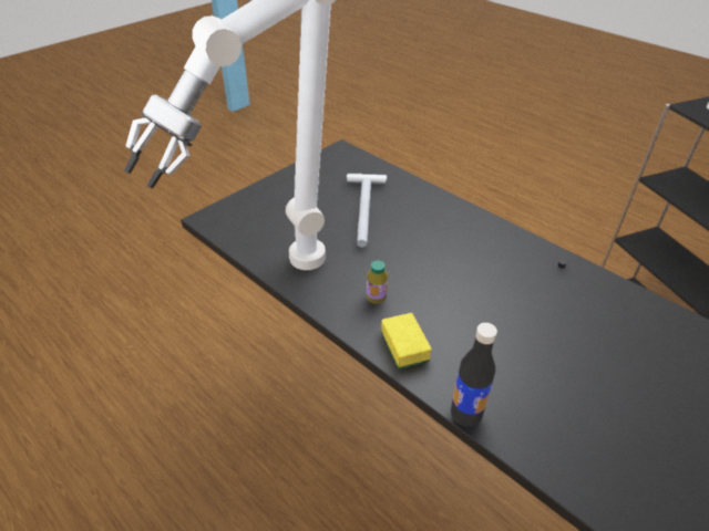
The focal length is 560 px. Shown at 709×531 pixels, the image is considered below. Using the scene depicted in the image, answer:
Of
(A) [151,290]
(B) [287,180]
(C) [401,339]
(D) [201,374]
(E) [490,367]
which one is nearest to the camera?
(E) [490,367]

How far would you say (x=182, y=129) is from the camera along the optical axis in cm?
98.4

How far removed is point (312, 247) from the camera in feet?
4.319

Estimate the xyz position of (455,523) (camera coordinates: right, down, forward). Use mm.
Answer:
(313, 799, 1728)

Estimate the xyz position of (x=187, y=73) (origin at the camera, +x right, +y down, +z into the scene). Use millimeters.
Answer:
(-293, -337, 982)

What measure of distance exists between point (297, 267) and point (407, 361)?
1.242 ft

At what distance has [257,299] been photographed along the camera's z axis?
2.450 metres

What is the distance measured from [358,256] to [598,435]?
0.656 meters

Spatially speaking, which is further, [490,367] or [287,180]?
[287,180]

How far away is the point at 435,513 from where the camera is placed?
1.751m

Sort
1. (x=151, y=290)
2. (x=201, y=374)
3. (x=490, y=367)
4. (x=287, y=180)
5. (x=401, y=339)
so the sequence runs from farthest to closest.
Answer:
(x=151, y=290)
(x=201, y=374)
(x=287, y=180)
(x=401, y=339)
(x=490, y=367)

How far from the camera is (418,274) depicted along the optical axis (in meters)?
1.329

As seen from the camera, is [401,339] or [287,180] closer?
[401,339]

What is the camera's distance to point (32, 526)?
171.3 cm

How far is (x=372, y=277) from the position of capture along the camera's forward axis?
3.977ft

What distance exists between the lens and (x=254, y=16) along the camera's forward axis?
3.149 feet

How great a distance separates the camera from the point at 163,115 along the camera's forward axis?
0.985 metres

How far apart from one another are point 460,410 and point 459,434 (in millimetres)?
55

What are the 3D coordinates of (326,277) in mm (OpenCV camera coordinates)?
(-67, 27, 1320)

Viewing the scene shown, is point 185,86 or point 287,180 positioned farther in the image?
point 287,180

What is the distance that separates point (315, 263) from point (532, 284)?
0.511 m

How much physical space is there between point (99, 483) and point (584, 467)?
153.4 centimetres

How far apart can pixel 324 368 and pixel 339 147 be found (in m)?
0.874
